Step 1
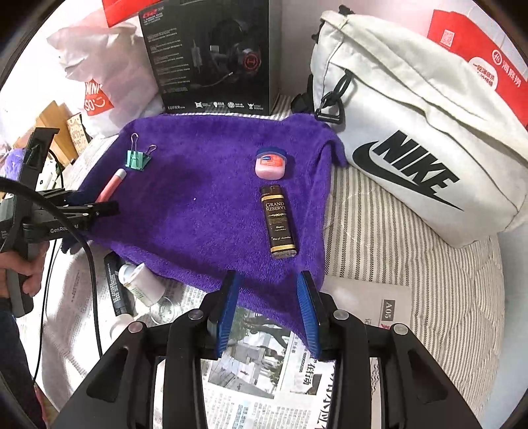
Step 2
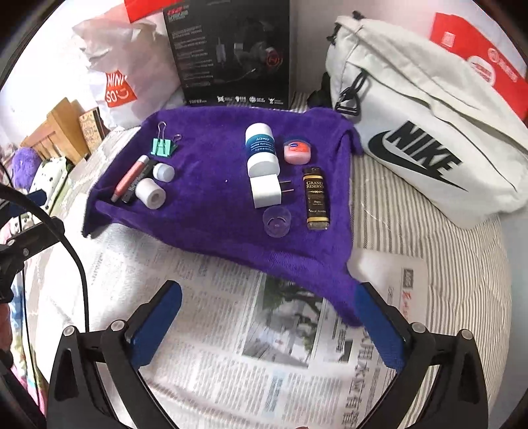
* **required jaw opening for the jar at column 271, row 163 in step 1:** 3.4 cm
